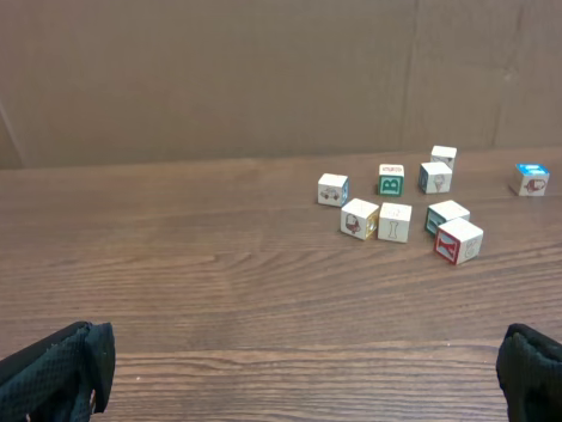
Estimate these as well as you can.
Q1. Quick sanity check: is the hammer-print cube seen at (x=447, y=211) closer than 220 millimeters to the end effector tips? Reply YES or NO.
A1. NO

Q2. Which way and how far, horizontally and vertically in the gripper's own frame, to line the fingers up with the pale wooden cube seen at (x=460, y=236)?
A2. 159 millimeters right, then 110 millimeters down

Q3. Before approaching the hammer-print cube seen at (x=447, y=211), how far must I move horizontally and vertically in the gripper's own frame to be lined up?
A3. 161 millimeters right, then 105 millimeters down

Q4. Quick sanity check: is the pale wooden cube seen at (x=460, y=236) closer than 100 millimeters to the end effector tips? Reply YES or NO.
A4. NO

